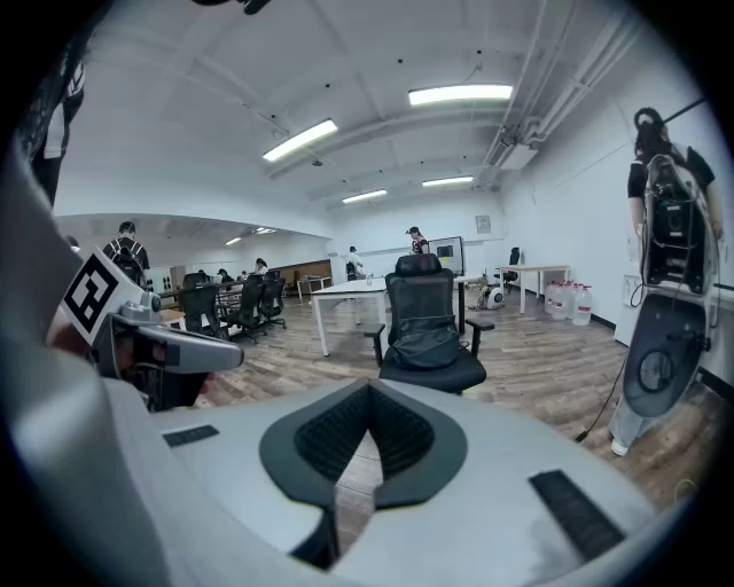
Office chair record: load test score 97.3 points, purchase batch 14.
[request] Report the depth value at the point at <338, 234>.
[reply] Around 6.15 m.
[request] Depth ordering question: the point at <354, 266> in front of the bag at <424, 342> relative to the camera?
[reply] No.
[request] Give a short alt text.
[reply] A fisheye view from a gripper of a white-walled workspace with office chairs, tables and several people.
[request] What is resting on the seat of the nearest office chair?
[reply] A dark bag is resting on the seat, against the chair's backrest.
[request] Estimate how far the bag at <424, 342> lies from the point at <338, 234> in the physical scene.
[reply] Around 5.91 m.
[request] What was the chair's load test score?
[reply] 97.3 points
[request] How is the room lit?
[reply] By bright ceiling strip lights
